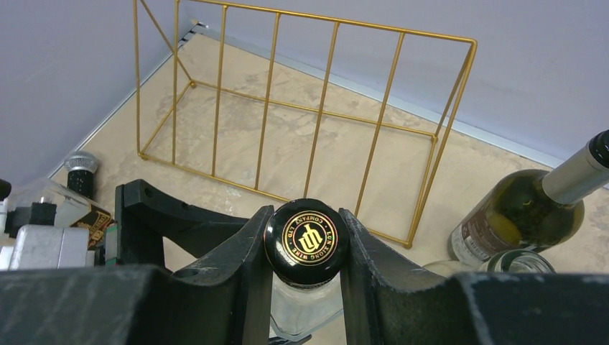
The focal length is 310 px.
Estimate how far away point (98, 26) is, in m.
0.615
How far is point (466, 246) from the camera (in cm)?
37.4
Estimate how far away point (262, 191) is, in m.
0.530
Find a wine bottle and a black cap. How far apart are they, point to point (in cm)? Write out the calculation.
Wine bottle: at (527, 215), depth ≈ 27.3 cm
Black cap: at (305, 233), depth ≈ 10.9 cm
Gap in the image plane ≈ 19.4 cm
Depth gap = 27.3 - 10.9 = 16.4 cm
Distance = √(gap in the image plane² + depth gap²) = √(19.4² + 16.4²) = 25.4 cm
